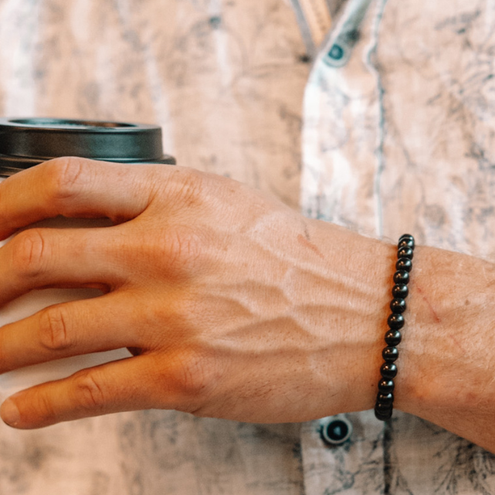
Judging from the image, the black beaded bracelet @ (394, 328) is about 75 mm long.
